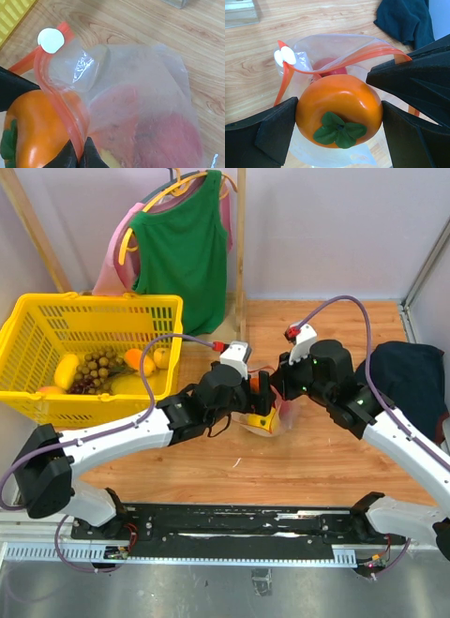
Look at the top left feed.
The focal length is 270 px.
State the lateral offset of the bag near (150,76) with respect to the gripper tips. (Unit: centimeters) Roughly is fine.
Maybe 8 centimeters right.

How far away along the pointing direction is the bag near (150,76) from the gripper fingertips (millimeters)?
Estimated 177 millimeters.

